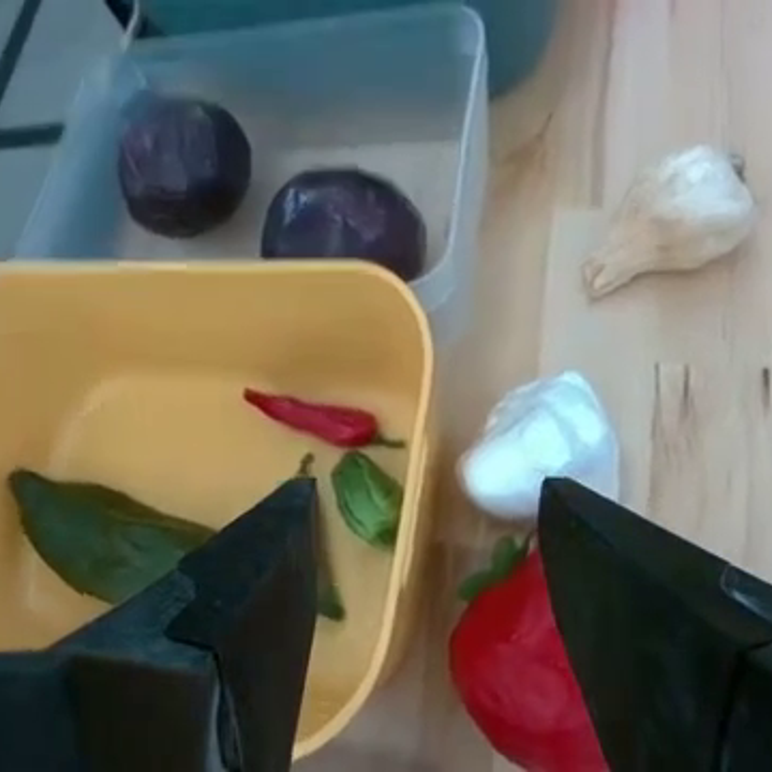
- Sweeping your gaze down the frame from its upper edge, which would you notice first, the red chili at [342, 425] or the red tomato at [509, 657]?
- the red chili
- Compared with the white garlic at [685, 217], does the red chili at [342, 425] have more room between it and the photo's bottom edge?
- no
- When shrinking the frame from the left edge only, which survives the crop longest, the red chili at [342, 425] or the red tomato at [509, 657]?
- the red tomato
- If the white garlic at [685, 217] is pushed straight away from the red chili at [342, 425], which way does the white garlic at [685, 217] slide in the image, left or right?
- right
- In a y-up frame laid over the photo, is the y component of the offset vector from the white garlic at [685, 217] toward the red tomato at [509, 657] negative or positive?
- negative
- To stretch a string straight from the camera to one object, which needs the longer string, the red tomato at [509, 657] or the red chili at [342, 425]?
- the red chili
